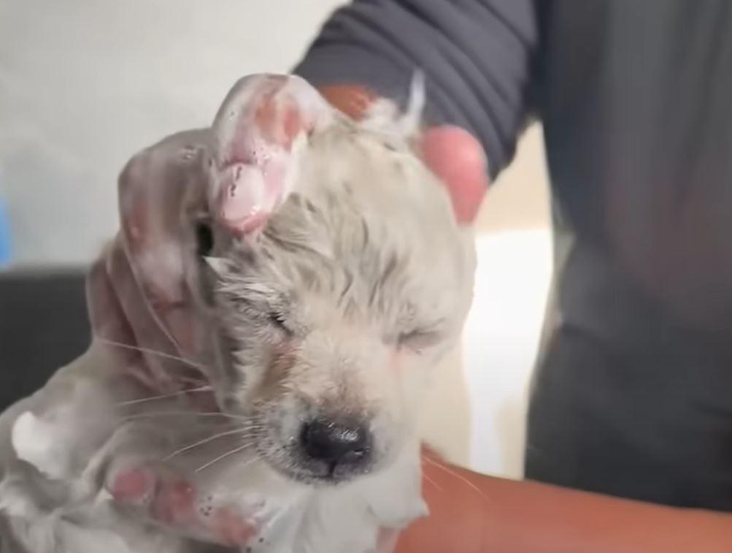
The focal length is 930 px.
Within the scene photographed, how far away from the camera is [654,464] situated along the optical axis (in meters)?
0.48

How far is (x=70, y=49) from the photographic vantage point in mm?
672

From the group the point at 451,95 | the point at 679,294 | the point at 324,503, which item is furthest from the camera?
the point at 679,294

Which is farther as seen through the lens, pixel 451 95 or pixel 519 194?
pixel 519 194

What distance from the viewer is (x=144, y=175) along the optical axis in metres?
0.27

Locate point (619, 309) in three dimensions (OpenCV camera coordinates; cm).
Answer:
(13, 2, 46)

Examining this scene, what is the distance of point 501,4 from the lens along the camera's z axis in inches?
16.7

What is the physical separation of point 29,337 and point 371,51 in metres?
0.40

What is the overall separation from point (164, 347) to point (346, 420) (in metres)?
0.08

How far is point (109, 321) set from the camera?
30 cm

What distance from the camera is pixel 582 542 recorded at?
40 cm

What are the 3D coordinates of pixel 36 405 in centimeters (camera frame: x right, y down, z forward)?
(-11, 4, 30)

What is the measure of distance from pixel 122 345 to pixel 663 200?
0.90 ft

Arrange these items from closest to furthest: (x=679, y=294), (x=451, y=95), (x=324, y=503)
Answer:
(x=324, y=503) < (x=451, y=95) < (x=679, y=294)

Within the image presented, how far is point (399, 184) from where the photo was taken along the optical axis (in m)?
0.23

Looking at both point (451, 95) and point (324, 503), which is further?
point (451, 95)

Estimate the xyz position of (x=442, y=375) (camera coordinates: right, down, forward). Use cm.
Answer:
(3, 4, 37)

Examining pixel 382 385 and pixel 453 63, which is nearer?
pixel 382 385

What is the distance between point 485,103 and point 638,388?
0.56 ft

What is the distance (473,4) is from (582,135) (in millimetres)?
90

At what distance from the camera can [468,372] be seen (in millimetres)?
480

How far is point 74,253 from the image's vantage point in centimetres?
69

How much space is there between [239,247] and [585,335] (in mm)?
301
